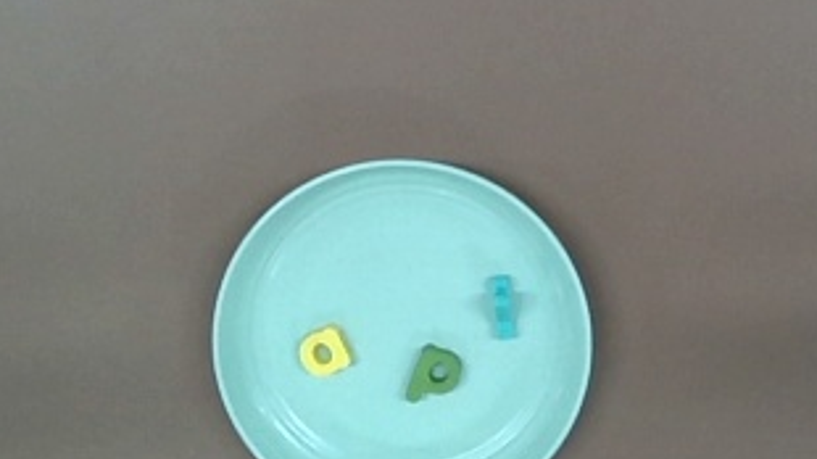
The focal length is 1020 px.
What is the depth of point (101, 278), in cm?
55.6
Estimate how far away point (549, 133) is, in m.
0.540
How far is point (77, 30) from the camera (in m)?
0.537
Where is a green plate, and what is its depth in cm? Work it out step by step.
Location: (380, 251)
Opposite edges: (214, 342), (589, 342)
Span in pixels = 589 − 214 = 375 px
Real span ≈ 19.8 cm
Distance = focal length × real span / span in pixels = 1020 × 19.8 / 375 = 53.9 cm
